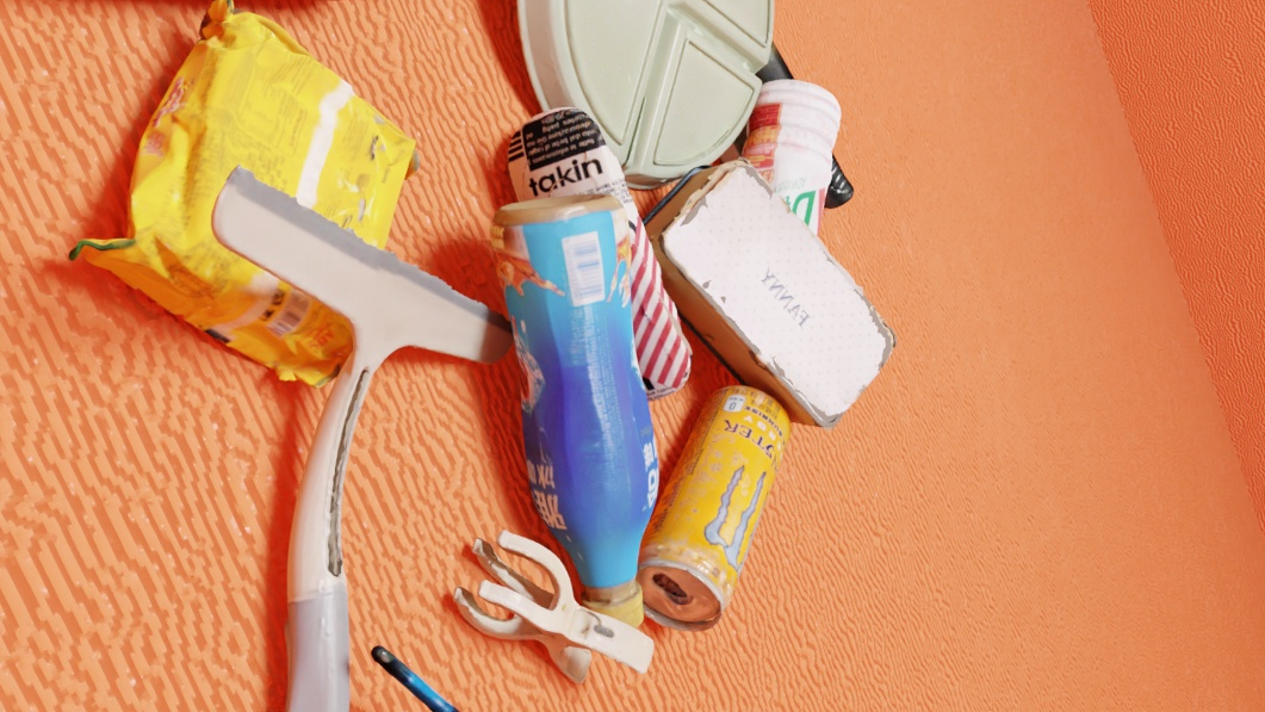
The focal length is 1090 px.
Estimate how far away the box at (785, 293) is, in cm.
68.2
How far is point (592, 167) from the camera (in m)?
0.563
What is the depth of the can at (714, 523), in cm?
63.5
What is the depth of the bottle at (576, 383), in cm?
53.9
